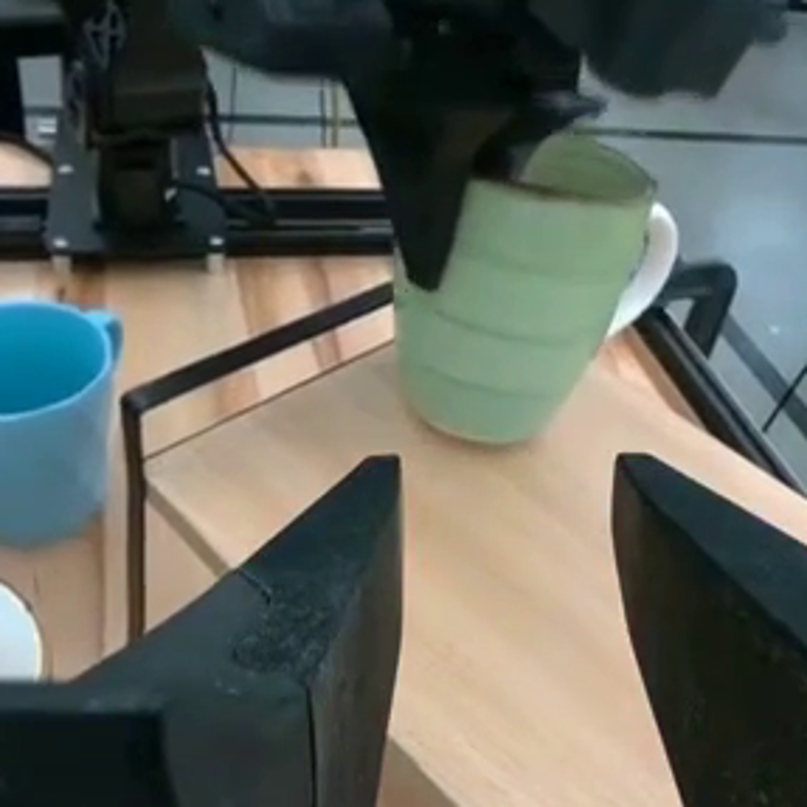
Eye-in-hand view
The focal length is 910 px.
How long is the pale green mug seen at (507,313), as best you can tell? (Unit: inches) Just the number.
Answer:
4.8
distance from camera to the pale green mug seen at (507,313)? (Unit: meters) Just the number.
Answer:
0.313
